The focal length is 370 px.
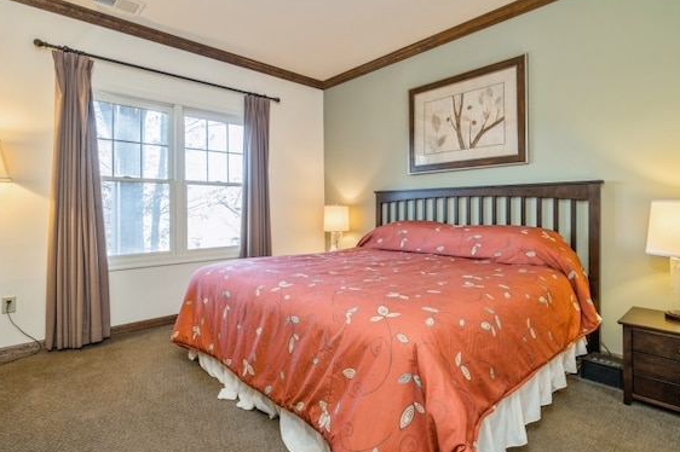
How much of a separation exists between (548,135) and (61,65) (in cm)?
367

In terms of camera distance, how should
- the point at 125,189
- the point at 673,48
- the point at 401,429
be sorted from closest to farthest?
the point at 401,429
the point at 673,48
the point at 125,189

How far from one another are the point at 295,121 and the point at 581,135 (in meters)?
2.89

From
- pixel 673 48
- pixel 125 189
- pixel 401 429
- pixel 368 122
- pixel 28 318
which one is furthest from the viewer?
pixel 368 122

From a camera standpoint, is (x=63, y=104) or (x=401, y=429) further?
(x=63, y=104)

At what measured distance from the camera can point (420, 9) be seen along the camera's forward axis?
2947mm

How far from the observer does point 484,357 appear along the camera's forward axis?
54.0 inches

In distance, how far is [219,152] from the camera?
3.84 meters

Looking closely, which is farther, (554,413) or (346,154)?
(346,154)

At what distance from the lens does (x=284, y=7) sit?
9.54ft

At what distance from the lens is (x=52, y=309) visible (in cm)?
271

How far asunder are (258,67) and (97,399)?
3326 mm

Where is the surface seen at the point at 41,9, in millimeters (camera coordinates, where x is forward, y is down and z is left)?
(2719, -1615, 2218)

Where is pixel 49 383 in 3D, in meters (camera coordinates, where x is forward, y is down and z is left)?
(2.20, 0.94, 1.74)

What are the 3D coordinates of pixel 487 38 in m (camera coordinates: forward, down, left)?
(3.09, -1.56, -1.21)

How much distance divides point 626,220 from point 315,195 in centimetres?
307

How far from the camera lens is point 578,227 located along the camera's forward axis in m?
2.60

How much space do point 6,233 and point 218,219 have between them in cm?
166

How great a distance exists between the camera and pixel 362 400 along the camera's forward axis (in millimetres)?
1178

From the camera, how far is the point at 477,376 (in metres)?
1.32

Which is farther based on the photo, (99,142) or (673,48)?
(99,142)

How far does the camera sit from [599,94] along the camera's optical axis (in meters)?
2.53

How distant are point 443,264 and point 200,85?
2842mm
